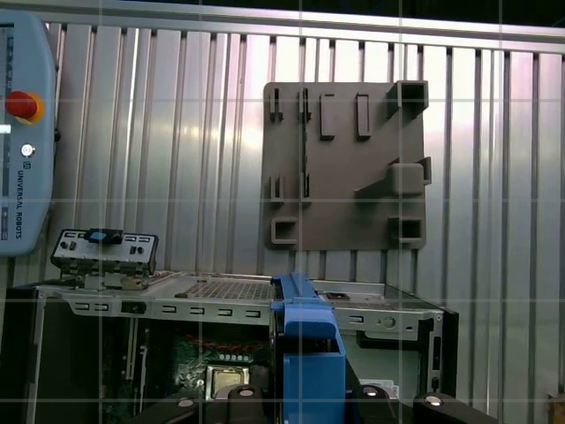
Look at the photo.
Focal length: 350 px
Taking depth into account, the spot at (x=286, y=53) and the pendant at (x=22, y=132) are 33.6 cm apart.
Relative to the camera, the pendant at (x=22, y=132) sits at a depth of 40.4 cm.
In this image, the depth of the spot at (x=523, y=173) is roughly 46.1 cm.
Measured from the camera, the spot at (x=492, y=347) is 44.9 cm away.
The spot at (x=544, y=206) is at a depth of 46.0 cm.
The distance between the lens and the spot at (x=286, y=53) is 46.1 cm.
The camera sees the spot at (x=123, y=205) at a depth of 44.6 cm.
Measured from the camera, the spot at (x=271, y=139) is 45.0 cm away.
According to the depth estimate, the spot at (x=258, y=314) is 27.4 cm from the camera.
